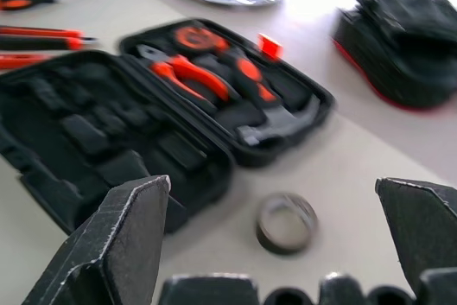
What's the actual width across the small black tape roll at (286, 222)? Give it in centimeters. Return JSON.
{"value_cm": 4.9}

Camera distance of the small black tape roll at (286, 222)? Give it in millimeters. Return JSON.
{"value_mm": 263}

